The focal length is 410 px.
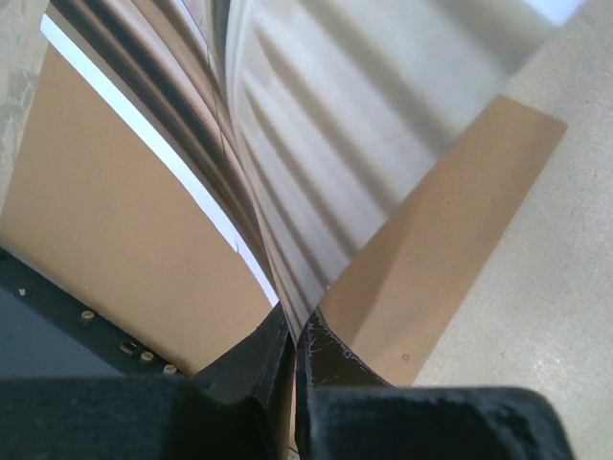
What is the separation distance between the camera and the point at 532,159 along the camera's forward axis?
254 mm

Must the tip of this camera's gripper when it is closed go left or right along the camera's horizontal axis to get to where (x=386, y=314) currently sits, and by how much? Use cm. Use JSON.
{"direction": "right", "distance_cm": 6.0}

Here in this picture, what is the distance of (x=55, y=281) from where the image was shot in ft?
1.29

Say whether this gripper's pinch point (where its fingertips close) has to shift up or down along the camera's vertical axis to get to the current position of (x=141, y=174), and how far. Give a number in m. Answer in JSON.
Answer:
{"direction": "up", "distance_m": 0.073}

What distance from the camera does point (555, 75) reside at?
24.8 cm

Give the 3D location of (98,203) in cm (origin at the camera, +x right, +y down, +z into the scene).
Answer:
(-18.4, -2.3, 36.8)

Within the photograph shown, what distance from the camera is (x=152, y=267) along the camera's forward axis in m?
0.35

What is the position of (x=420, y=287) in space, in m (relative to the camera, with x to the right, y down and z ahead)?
(0.079, 0.040, 0.284)

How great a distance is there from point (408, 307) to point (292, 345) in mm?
203

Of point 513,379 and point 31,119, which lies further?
point 31,119

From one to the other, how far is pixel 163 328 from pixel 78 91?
0.22m

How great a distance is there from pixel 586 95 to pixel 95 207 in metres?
0.38

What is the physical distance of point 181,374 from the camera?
34.9 centimetres

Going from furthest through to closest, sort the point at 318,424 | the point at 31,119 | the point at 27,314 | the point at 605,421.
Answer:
the point at 31,119, the point at 27,314, the point at 605,421, the point at 318,424

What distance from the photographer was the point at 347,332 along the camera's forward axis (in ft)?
0.99

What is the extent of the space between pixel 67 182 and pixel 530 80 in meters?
0.38

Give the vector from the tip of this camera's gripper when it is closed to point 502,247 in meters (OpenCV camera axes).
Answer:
(0.132, -0.015, 0.118)

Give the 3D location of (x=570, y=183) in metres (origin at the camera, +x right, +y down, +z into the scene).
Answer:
(0.165, -0.029, 0.250)

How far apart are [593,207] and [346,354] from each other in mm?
235

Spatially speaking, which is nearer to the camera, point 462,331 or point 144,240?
point 462,331

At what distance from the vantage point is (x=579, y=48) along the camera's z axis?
0.24m

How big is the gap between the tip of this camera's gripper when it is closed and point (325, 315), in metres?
0.17

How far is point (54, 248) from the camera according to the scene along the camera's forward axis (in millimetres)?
389

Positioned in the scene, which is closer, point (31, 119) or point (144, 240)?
point (144, 240)

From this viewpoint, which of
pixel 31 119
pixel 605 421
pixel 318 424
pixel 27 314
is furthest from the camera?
pixel 31 119

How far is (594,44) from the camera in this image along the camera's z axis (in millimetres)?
240

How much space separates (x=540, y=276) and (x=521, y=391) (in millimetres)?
267
